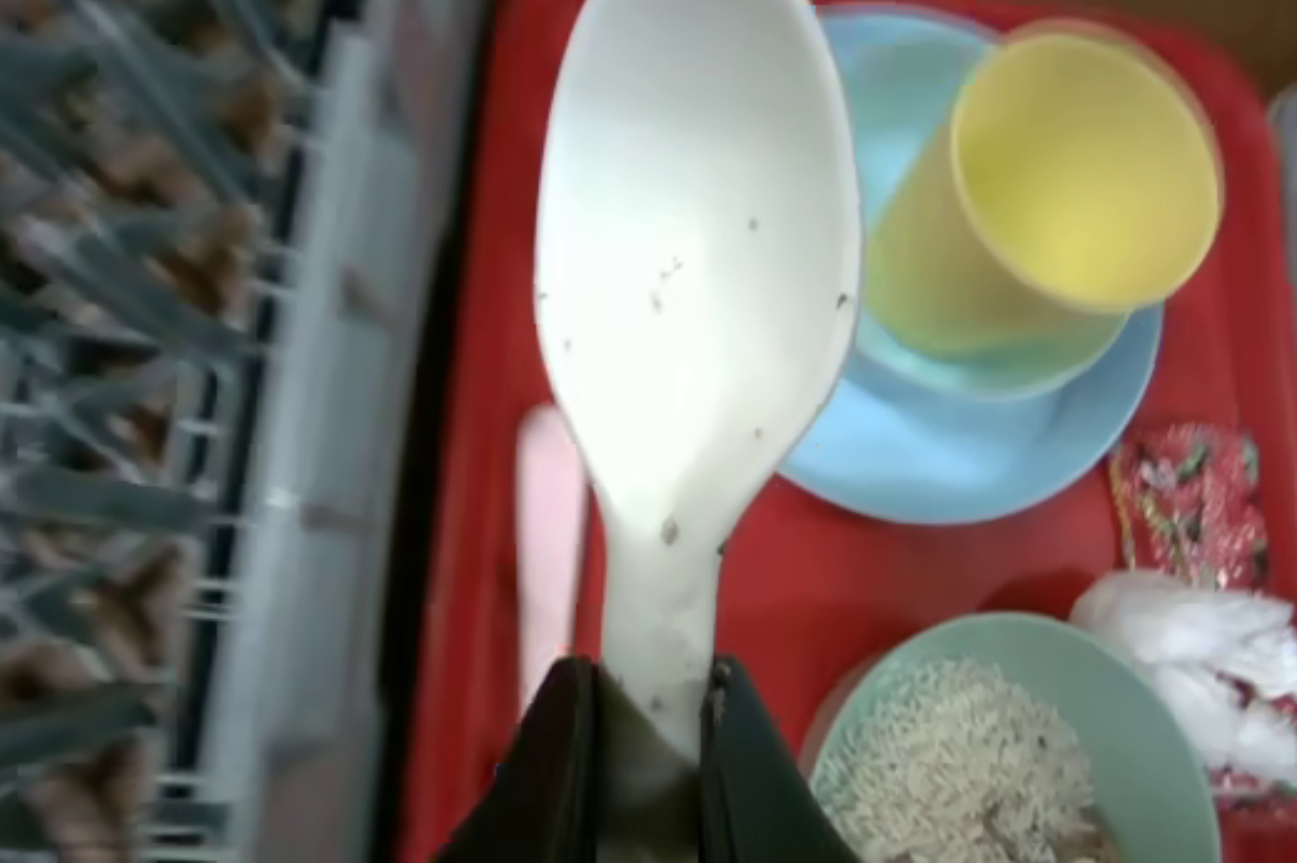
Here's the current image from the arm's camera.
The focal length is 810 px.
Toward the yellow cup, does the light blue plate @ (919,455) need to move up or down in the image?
up
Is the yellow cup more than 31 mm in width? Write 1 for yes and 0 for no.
1
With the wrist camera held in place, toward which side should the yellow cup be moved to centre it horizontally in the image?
left
